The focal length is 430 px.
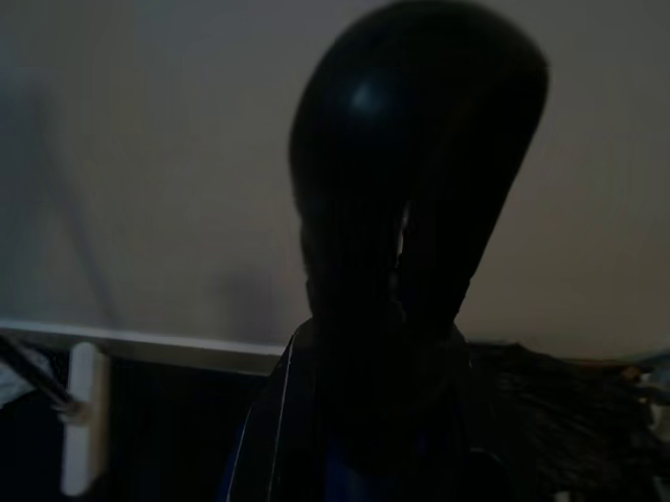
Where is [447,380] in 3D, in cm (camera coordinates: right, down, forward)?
(1.9, 2.2, 7.1)

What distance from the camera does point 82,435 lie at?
2.275 feet

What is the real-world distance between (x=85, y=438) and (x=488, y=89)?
32.97 inches

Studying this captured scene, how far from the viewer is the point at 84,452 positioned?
68.6 centimetres

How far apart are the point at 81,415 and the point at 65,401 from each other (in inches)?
2.04

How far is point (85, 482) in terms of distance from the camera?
0.672 metres

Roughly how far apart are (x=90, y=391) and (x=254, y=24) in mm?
671

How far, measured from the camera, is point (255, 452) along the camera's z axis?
0.061 metres

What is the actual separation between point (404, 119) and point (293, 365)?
0.047 m

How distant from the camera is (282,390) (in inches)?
2.82

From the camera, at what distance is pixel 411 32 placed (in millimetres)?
64

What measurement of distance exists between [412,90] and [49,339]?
923 mm

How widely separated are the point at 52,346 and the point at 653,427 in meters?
0.969

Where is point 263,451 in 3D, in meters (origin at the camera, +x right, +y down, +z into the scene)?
(-0.010, 0.030, 0.062)

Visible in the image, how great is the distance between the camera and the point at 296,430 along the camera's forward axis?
0.064 m

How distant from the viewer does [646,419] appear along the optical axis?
57.0 cm

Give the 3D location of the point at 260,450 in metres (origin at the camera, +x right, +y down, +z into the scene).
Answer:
(-0.011, 0.030, 0.062)

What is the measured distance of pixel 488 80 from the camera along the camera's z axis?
0.191 ft
